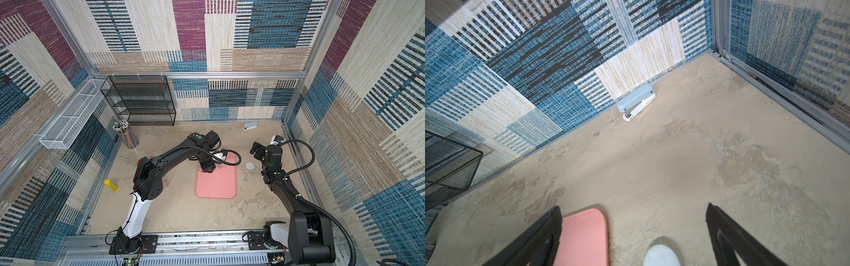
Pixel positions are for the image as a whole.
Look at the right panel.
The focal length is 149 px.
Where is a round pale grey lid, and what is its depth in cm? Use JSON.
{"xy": [662, 255], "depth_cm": 21.4}
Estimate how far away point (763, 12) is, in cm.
29.0
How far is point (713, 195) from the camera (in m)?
0.233
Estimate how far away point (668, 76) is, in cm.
44.3
